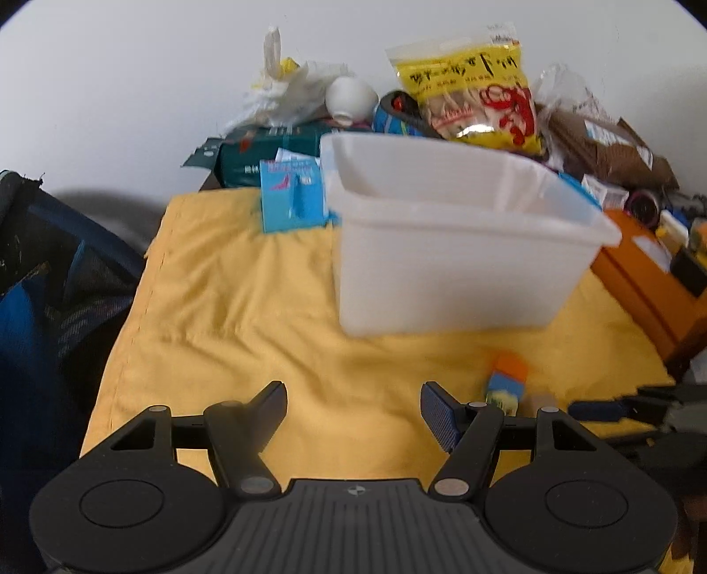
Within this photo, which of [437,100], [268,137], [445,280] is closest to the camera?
[445,280]

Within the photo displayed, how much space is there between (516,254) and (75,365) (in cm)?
62.6

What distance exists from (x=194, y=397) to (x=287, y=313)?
0.120 meters

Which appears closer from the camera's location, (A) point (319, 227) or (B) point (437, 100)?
(A) point (319, 227)

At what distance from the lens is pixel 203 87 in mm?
520

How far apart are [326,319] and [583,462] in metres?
0.261

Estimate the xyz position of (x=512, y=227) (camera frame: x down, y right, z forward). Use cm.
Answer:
(-6.3, 11.2, 21.0)

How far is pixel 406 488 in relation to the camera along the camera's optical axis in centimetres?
6.2

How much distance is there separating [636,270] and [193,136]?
0.874 m

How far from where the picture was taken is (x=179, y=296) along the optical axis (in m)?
0.293

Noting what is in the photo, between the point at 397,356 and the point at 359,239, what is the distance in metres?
0.114

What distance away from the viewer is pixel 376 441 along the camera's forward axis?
0.734 feet

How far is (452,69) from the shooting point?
19.28 inches

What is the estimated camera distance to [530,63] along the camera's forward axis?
476mm

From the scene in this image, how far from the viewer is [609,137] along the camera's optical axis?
0.423 meters

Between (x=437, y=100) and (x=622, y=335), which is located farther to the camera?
(x=437, y=100)

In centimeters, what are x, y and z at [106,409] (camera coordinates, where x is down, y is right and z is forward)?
(7.6, -20.1, 20.4)

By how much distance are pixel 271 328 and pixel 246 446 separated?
22.6cm

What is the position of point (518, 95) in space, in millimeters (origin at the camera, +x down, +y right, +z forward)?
(-406, 302, 451)

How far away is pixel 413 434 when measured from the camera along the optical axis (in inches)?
9.10

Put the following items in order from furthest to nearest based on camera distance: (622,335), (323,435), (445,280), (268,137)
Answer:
(268,137) → (622,335) → (445,280) → (323,435)

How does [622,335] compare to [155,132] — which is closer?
[622,335]

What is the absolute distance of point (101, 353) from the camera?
44.8 centimetres
